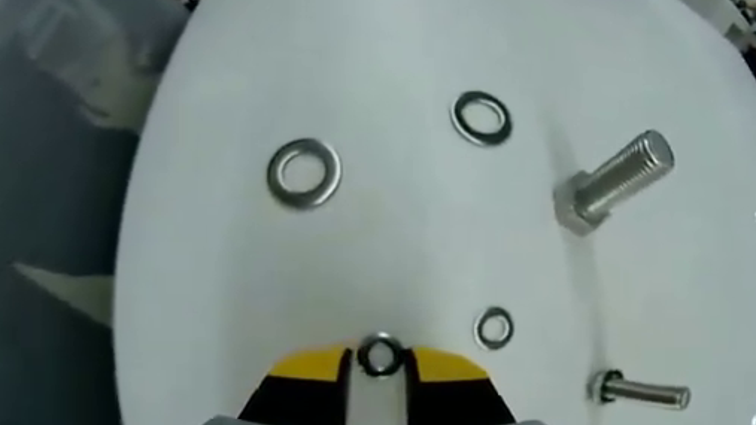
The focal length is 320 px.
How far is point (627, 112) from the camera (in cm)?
16.4
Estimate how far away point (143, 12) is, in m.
0.169
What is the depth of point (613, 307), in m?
0.124
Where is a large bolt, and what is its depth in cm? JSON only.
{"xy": [585, 200], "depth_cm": 12.4}
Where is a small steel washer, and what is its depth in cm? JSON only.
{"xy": [313, 197], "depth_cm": 14.4}
